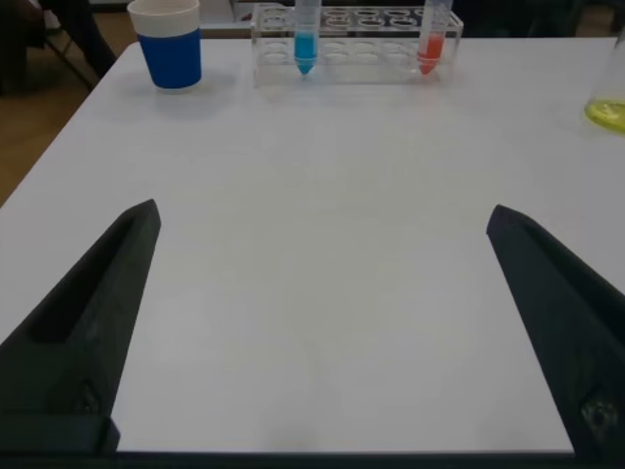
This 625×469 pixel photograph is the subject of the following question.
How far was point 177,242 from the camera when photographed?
1.036 feet

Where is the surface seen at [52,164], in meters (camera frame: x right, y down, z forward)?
(-0.245, -0.066, 0.379)

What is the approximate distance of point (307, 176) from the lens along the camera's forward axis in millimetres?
381

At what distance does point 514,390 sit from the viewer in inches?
9.69

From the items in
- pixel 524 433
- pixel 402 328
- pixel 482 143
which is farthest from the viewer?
pixel 482 143

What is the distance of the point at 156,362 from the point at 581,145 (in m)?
0.44

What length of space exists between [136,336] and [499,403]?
0.711 feet

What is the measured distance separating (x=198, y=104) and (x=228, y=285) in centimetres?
26.7

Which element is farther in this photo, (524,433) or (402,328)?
(402,328)

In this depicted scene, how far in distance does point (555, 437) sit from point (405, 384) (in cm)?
7.9

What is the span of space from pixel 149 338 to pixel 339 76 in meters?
0.39

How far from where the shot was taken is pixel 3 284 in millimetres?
279

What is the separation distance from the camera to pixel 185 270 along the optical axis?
11.69 inches

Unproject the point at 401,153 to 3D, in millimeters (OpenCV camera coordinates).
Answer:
(86, -79, 415)

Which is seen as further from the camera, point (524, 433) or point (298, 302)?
point (298, 302)

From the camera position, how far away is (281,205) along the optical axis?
13.89 inches

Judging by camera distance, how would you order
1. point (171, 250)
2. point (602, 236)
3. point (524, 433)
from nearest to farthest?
point (524, 433)
point (171, 250)
point (602, 236)

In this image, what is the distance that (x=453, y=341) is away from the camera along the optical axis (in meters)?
0.27

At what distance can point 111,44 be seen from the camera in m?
2.51

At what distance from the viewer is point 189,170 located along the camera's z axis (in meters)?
0.38

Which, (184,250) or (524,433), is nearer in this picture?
(524,433)

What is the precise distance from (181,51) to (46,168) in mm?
192

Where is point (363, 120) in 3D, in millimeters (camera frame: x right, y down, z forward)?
(55, -123, 458)
